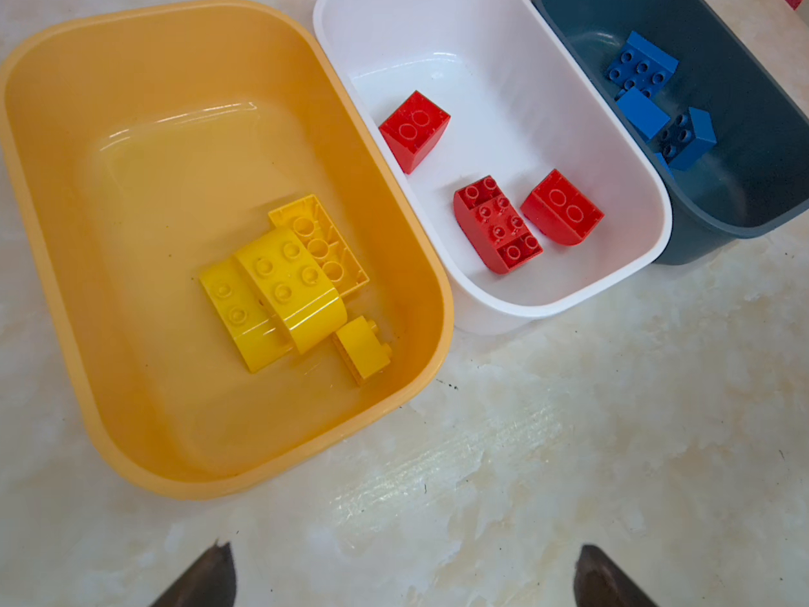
tool tip to the red lego at (415, 128) (inches): 10.7
pre-approach gripper alignment for the white container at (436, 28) (inches; count left and down as positive): (-1.2, -4.9)
the yellow tub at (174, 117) vertical misalignment, end effector frame (inches; use signs: + is down): -2.7
fingertips to the white container along approach axis (inches): 13.3
the yellow tub camera depth (inches): 11.3
the yellow tub left-right relation to gripper: left
